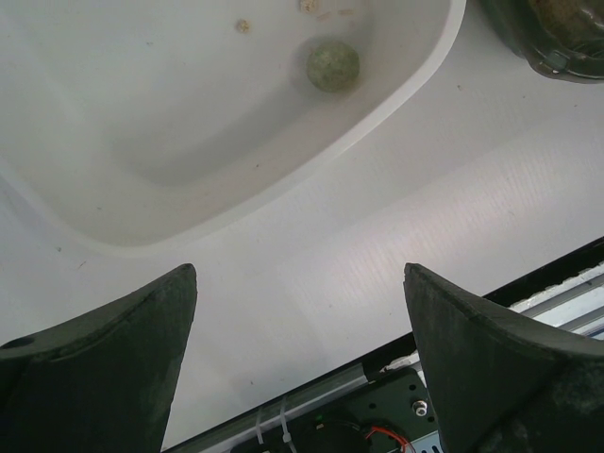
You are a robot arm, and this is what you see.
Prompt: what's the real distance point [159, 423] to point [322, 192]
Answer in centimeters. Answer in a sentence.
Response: distance from point [159, 423] to point [322, 192] is roughly 20.7 cm

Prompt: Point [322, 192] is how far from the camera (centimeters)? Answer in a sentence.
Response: Looking through the camera, point [322, 192] is about 28.9 cm away.

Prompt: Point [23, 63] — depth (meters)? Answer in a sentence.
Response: The z-distance from the camera to point [23, 63] is 0.259 m.

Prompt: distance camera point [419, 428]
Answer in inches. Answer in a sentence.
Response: The distance from the camera to point [419, 428] is 13.5 in.

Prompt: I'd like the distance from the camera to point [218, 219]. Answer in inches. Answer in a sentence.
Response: Point [218, 219] is at a depth of 8.4 in.

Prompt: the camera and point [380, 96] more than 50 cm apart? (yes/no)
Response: No.

